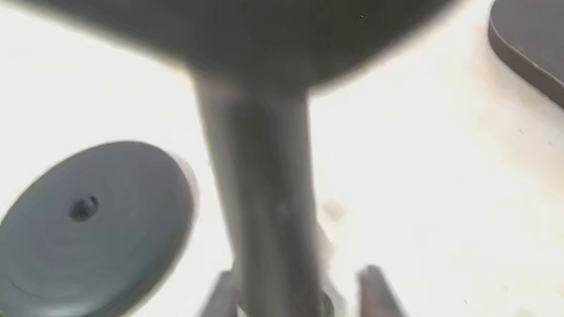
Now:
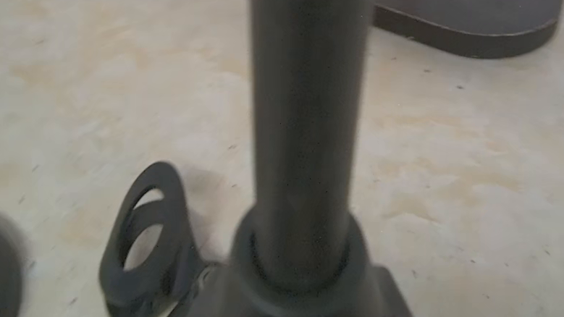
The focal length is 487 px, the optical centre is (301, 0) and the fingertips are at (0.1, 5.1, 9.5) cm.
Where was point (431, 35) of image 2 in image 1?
out of view
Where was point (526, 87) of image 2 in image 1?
out of view
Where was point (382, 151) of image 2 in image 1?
[523, 259]
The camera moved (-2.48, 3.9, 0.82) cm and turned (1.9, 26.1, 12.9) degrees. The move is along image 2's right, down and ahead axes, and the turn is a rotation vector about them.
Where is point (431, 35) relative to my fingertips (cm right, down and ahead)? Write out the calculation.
In image 1: out of view, so can't triangulate
Estimated depth ≈ 32.8 cm
Right of the camera ≈ 8.8 cm
Down from the camera ≈ 2.2 cm
Offset = (right, down, depth) - fingertips = (8.8, 2.2, 32.8) - (0.1, 5.1, 9.5) = (8.7, -2.9, 23.3) cm
Between the fingers? no
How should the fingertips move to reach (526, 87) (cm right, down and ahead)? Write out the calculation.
In image 1: out of view, so can't triangulate
Estimated depth ≈ 29.7 cm
Right of the camera ≈ 13.7 cm
Down from the camera ≈ 4.9 cm
Offset = (right, down, depth) - fingertips = (13.7, 4.9, 29.7) - (0.1, 5.1, 9.5) = (13.6, -0.2, 20.2) cm
Between the fingers? no
